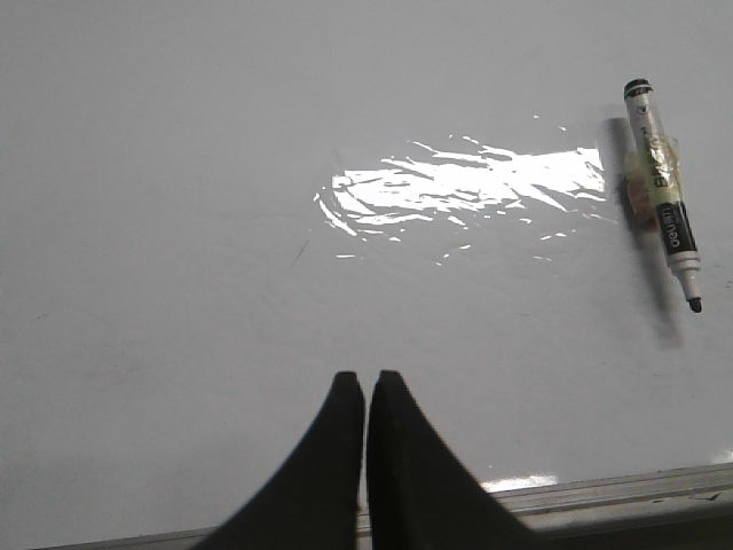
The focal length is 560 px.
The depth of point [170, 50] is 13.8 inches.
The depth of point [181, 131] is 13.0 inches.
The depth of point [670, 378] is 11.4 inches.
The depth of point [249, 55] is 13.9 inches.
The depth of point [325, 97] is 13.6 inches.
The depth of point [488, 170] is 13.1 inches.
